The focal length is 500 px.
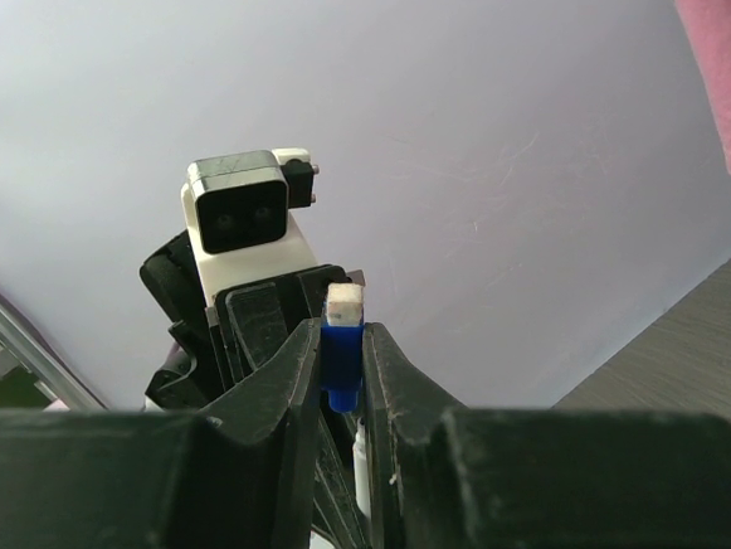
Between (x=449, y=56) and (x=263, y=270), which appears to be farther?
(x=449, y=56)

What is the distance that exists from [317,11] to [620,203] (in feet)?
1.685

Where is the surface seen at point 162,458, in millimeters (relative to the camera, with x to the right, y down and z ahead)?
(-13, 12, 32)

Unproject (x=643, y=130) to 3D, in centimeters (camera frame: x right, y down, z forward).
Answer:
(40.6, -21.1, 72.9)

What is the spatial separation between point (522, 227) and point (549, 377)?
0.233 meters

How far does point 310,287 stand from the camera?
226mm

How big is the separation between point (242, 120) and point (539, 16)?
437mm

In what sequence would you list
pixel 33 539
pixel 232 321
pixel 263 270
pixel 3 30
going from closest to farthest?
pixel 33 539 < pixel 232 321 < pixel 263 270 < pixel 3 30

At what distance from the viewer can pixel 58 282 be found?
26.18 inches

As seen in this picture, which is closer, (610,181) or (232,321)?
(232,321)

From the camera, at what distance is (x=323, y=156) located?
68.4cm

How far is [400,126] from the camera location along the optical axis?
2.264 ft

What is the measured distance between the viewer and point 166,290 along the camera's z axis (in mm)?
299

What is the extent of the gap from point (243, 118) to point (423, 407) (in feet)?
2.135

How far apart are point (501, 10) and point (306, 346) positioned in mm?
713

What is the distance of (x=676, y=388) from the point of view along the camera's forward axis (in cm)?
57.9

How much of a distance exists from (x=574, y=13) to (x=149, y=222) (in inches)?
26.01

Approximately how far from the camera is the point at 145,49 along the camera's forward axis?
0.638m

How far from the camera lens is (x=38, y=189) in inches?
25.46

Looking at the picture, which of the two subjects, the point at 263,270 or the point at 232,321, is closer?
the point at 232,321

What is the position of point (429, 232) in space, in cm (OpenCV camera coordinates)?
(9.2, -6.0, 71.5)

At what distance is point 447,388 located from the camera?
2.456 feet

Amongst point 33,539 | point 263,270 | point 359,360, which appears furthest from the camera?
point 263,270
